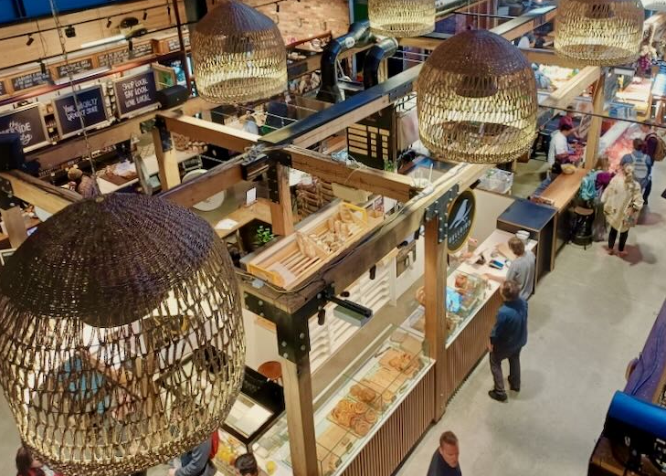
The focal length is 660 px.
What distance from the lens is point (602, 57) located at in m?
5.31

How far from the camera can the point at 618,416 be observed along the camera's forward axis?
2157 mm

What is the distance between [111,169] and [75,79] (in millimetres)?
1452

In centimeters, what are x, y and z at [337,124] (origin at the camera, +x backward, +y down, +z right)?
(-574, -98, 4)

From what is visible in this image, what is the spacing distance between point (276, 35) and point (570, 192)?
582 centimetres

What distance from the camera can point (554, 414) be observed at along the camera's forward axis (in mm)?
6322

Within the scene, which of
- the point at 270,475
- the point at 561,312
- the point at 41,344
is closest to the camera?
the point at 41,344

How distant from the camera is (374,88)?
20.8 ft

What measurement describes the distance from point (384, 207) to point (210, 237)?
5.67m

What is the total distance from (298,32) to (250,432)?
12290 millimetres

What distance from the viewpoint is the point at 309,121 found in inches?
229

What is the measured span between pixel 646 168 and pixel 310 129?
5.61 m

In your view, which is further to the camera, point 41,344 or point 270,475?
point 270,475

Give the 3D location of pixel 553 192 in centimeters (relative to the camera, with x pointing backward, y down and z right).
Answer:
(-897, -62, 298)

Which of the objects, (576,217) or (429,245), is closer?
(429,245)

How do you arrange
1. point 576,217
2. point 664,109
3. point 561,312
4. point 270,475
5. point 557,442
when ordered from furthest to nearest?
point 664,109, point 576,217, point 561,312, point 557,442, point 270,475

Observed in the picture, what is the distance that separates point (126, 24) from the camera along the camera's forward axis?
1182 cm

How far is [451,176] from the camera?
5271 mm

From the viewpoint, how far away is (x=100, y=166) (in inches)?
416

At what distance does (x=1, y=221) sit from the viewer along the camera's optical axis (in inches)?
348

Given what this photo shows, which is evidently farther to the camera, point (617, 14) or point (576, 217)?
point (576, 217)

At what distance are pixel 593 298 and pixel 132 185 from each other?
21.9 feet

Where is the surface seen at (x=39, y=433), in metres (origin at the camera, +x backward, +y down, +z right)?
(-2.01, 0.60, -0.89)
